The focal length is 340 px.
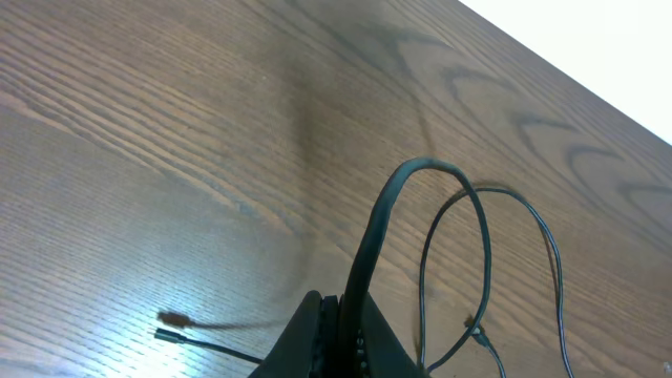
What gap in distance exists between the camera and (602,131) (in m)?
0.48

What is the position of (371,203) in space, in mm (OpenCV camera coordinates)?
(36, 15, 378)

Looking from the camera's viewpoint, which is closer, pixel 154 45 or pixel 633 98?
pixel 154 45

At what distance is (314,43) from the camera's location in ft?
1.23

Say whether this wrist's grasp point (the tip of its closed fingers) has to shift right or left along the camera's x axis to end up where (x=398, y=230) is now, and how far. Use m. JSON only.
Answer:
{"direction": "right", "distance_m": 0.068}

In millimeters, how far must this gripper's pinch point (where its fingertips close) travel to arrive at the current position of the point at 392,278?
295

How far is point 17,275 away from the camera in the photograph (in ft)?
0.94

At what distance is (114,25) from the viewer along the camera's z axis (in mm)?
324

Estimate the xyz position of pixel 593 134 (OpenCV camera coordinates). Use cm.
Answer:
(35.8, -7.6, 47.3)

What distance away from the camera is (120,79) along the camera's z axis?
0.32m

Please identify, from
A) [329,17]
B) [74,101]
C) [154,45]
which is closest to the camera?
[74,101]

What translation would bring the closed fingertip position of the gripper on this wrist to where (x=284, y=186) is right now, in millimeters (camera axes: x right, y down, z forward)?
(-56, -37, 259)

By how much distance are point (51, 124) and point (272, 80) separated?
0.671 feet

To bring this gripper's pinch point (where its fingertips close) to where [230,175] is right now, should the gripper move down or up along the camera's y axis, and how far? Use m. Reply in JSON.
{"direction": "up", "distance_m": 0.047}

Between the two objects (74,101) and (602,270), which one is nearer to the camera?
(74,101)

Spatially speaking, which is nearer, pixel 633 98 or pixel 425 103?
pixel 425 103

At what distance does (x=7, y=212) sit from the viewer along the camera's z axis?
29.0 cm

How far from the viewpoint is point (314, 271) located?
35.5 cm

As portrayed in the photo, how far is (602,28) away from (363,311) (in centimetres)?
47.9

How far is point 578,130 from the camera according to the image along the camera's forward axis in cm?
46.6

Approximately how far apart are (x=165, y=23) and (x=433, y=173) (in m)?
0.33

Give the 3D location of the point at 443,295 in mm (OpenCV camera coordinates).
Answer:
(121, 122, 392)

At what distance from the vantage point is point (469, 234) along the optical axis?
40.8 cm

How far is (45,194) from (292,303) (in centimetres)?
24.4

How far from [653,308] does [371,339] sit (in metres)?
0.62

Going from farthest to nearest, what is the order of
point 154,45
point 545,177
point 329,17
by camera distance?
1. point 545,177
2. point 329,17
3. point 154,45

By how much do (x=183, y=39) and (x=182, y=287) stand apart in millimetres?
244
